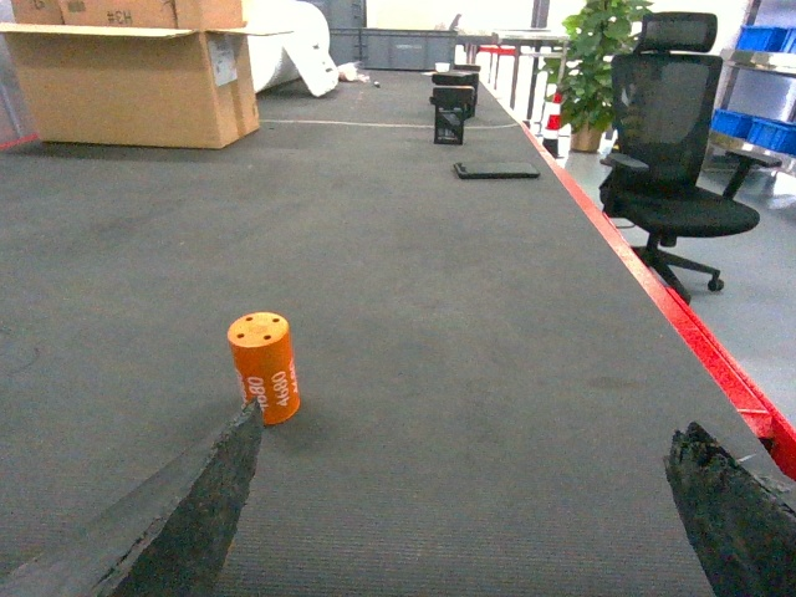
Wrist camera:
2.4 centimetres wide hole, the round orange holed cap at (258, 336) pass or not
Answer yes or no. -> no
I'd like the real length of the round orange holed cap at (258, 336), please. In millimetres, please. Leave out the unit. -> 90
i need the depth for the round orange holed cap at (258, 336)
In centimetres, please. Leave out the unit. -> 37.0
